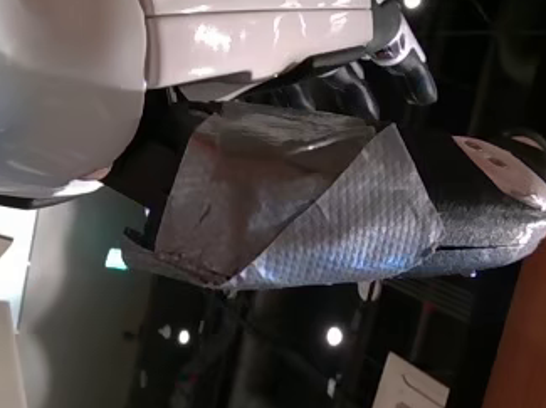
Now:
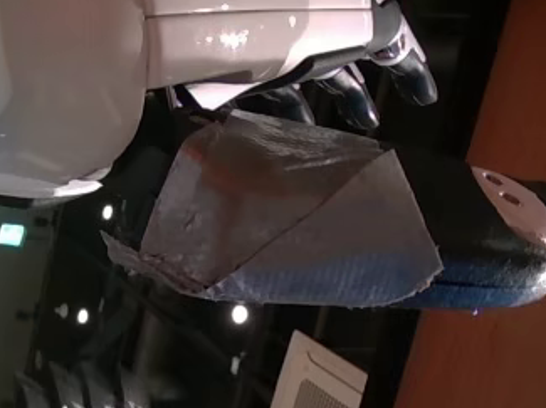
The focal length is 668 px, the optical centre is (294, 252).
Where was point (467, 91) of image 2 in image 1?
out of view
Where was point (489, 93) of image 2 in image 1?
out of view
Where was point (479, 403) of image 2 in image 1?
out of view
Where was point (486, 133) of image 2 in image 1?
out of view
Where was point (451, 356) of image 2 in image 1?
[533, 377]
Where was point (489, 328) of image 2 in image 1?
out of view
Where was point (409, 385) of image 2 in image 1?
[490, 405]
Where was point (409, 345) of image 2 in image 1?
[490, 365]
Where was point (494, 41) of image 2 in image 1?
out of view
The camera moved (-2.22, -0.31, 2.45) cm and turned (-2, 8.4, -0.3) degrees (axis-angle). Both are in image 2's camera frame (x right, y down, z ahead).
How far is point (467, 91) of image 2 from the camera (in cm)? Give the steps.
Same point in image 1: out of view, so can't triangulate
Depth by eye ~ 72.7 cm
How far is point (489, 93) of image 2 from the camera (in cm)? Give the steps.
Same point in image 1: out of view, so can't triangulate
Depth by eye ~ 72.8 cm
